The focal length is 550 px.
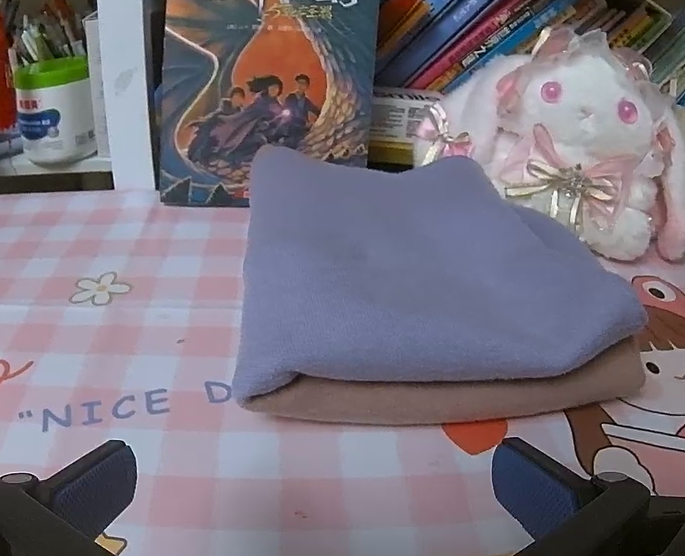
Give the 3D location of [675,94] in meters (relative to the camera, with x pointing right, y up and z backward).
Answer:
(0.366, 0.207, -0.505)

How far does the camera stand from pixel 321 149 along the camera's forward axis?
40.1 centimetres

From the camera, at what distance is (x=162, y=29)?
1.326 feet

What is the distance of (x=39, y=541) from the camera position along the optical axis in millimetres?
66

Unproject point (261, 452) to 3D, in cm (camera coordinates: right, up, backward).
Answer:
(-3.4, -7.4, -22.7)

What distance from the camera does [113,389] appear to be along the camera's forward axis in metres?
0.251

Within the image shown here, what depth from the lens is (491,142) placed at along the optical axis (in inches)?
16.21

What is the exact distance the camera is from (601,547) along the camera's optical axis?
0.071 meters

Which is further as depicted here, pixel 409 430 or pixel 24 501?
pixel 409 430

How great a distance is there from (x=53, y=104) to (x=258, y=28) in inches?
9.14

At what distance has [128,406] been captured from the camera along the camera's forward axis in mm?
241

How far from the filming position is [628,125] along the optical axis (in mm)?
366

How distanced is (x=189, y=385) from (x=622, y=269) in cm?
33.6

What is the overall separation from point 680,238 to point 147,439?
416 mm

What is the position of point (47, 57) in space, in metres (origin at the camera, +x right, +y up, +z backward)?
(-0.324, 0.253, -0.519)

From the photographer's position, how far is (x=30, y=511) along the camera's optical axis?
75mm

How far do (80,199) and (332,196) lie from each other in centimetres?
23.9

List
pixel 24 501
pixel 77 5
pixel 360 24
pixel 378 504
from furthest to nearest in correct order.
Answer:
pixel 77 5 → pixel 360 24 → pixel 378 504 → pixel 24 501

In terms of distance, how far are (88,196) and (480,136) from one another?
329mm

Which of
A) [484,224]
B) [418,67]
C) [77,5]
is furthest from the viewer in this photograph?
[77,5]

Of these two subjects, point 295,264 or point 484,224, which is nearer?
point 295,264

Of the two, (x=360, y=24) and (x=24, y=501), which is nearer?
(x=24, y=501)

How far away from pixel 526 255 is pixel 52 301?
10.83 inches
